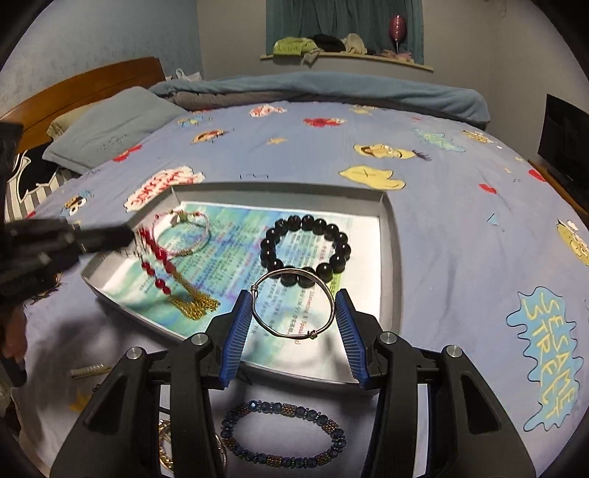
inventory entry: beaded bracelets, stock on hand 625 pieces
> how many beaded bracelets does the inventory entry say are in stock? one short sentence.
the entry says there are 625 pieces in stock.
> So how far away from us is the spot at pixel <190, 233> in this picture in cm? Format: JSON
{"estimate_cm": 25.3}
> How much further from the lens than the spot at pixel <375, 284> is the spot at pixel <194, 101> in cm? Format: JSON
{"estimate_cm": 77.6}
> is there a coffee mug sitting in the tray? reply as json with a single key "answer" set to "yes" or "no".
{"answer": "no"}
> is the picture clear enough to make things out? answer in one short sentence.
yes, it's evenly lit and mostly sharp, so things are easy to make out.
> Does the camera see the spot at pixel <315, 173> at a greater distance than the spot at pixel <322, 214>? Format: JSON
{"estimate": true}
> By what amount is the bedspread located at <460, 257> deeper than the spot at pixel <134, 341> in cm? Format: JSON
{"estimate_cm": 3.5}
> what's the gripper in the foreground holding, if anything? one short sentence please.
it's holding a thin metal bangle between its two fingertips.
